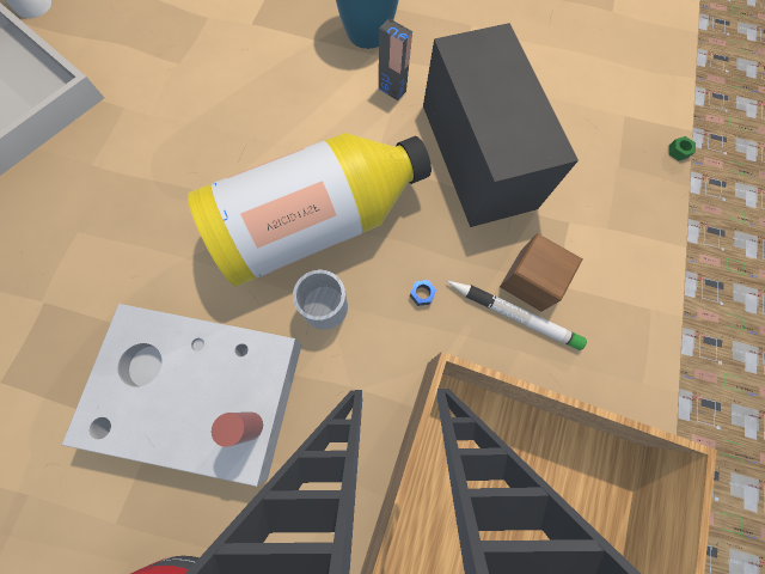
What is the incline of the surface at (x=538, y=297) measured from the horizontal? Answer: 90°
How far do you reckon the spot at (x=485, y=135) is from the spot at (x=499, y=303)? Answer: 11.2 cm
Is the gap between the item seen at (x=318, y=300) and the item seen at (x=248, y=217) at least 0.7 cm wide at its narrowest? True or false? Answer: true
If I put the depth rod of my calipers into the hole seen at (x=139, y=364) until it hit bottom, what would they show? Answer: 1.2 cm
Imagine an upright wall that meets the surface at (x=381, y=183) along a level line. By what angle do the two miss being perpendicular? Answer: 52°
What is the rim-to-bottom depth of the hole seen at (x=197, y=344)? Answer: 0.3 cm
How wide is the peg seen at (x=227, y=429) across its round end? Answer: 1.6 cm
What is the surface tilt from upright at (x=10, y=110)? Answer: 90°
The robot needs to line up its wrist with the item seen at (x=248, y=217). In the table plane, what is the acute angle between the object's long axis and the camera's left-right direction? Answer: 26°
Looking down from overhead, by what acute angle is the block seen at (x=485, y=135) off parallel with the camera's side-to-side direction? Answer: 74°
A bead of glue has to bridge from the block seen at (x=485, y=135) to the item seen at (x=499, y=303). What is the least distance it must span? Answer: 4.8 cm
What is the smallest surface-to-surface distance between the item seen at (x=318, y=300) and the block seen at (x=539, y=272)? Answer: 11.1 cm
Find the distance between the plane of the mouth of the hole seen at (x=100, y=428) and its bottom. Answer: 1.8 cm
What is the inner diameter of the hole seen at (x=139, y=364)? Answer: 2.7 cm
